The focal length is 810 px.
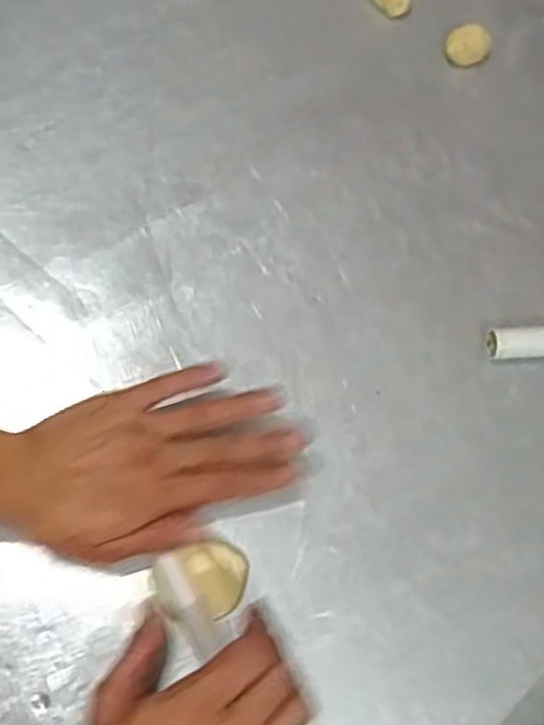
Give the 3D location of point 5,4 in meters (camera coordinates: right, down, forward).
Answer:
(-0.213, -0.285, 0.647)

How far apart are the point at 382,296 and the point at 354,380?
2.64 inches

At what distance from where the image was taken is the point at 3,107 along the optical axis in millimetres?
612

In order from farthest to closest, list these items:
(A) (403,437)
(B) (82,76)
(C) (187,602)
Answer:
1. (B) (82,76)
2. (A) (403,437)
3. (C) (187,602)

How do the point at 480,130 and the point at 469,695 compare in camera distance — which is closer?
the point at 469,695

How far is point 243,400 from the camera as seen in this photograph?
527 millimetres

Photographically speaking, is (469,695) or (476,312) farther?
(476,312)

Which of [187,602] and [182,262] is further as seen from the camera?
[182,262]

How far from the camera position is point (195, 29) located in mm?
669

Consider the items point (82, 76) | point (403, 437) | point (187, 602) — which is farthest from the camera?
point (82, 76)

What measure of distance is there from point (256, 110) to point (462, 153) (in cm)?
16.3

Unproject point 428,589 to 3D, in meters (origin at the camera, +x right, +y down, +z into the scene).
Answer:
(0.105, 0.153, 0.549)

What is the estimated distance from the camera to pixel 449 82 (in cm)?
67.1

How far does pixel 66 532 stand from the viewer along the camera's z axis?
0.49 metres

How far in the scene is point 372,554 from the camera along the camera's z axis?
55.4cm

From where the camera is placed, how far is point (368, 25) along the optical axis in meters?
0.68

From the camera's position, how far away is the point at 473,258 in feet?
2.04

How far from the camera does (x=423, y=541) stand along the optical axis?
0.56 metres

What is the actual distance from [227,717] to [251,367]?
0.25 m

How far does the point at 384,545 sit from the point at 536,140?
343 mm

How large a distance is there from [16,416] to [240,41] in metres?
0.35

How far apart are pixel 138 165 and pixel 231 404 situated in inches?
8.45

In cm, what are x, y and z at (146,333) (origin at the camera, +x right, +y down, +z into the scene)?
(-9.1, -2.1, 58.0)
